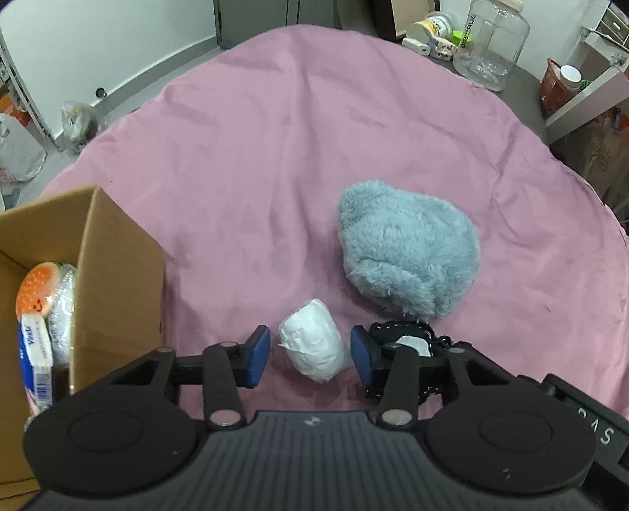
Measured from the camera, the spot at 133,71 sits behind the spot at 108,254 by 74.5 cm.
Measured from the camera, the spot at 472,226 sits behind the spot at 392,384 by 7.8 cm.
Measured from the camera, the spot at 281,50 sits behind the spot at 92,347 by 20.5 cm.
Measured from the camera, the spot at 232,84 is 26.9 cm away.
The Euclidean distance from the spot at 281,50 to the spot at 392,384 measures 37.7 cm.
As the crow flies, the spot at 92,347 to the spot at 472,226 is 20.1 cm.
